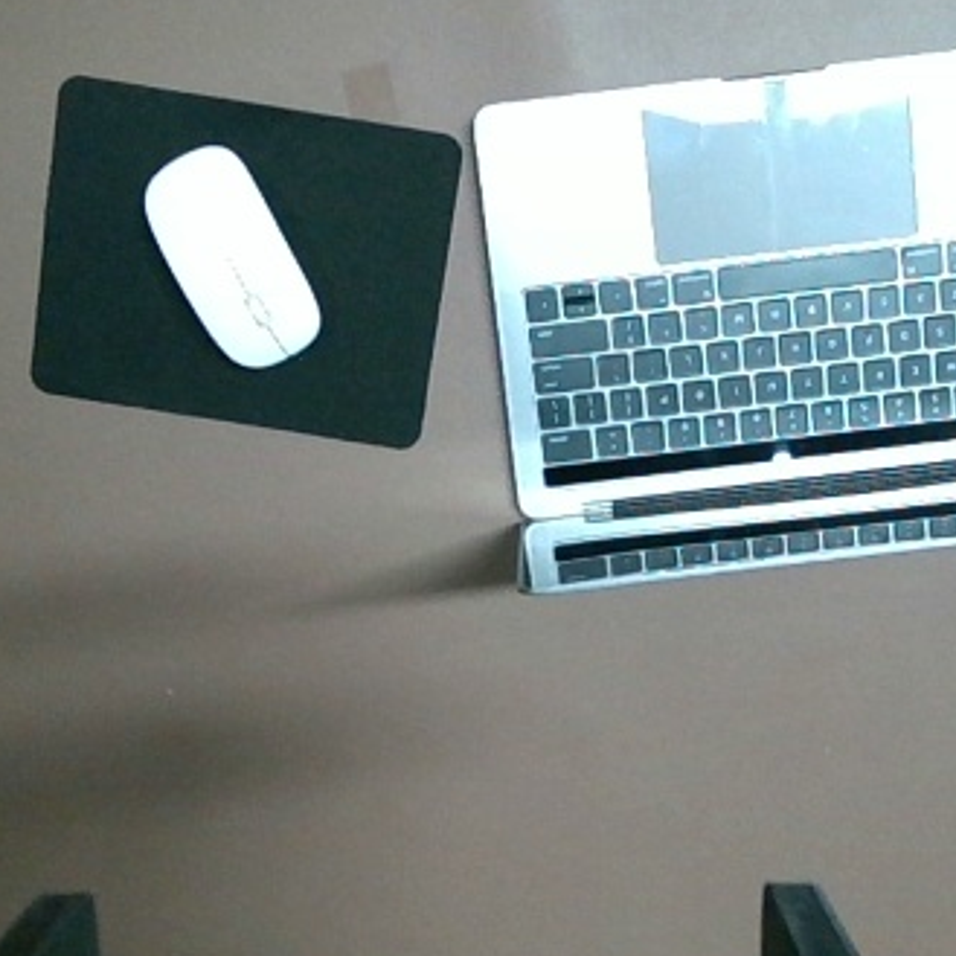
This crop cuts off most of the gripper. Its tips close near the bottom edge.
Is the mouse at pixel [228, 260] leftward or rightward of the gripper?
It's left for the mouse at pixel [228, 260].
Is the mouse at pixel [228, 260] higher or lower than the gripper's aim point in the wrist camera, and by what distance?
The mouse at pixel [228, 260] is 14.0cm up.
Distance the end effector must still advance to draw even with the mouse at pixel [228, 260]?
40.6cm or so.
